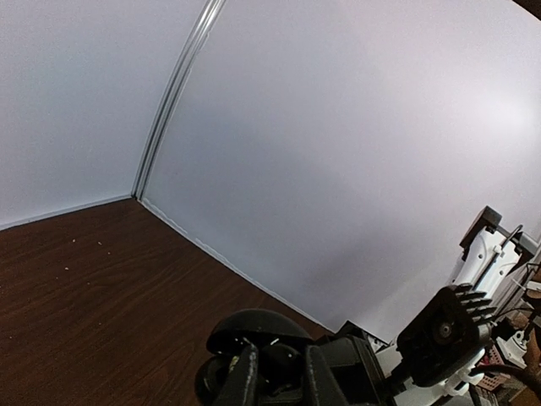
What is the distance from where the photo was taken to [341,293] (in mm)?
675

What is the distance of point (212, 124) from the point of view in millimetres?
697

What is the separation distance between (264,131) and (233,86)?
0.145m

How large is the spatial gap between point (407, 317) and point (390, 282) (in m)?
0.112

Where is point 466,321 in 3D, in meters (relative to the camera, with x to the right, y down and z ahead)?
(0.083, 0.049, 0.101)

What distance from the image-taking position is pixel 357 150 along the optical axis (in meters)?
0.604

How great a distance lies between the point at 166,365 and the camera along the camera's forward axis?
1.206ft

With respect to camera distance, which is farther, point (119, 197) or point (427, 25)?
point (119, 197)

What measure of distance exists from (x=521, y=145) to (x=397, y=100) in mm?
319

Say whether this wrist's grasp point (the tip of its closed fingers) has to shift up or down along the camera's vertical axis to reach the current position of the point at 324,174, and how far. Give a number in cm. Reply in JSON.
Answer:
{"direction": "up", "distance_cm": 13.7}

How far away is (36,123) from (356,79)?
2.209 ft

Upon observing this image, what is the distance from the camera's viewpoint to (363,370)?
14.4 centimetres

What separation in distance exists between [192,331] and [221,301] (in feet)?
0.377

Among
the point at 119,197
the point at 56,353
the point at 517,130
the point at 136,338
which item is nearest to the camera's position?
the point at 56,353

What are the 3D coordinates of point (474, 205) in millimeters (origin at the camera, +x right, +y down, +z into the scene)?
(447, -13, 541)

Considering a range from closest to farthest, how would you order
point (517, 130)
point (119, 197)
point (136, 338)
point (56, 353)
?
point (56, 353), point (136, 338), point (517, 130), point (119, 197)

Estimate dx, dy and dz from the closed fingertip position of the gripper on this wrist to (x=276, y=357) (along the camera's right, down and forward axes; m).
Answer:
(-0.002, 0.005, 0.010)

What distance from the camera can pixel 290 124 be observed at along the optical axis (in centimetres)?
63.8

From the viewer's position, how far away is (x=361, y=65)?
1.846ft

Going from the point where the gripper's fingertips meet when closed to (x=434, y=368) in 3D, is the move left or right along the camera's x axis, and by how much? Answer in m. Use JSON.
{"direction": "right", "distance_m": 0.074}

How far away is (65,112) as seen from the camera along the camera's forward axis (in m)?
0.444

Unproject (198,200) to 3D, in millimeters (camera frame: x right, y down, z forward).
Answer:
(-216, -29, 750)

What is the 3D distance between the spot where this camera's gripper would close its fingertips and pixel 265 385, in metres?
0.017

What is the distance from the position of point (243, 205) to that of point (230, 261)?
0.534 feet

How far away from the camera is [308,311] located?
28.01 inches

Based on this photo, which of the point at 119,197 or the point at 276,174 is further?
the point at 119,197
